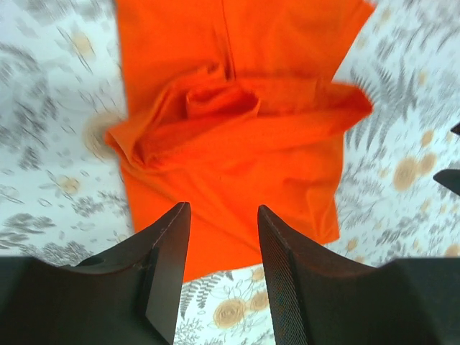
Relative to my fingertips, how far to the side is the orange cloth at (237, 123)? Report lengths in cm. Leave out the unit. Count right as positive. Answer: 1.1
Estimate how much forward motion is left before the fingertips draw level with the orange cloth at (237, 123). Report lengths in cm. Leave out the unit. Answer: 9.2
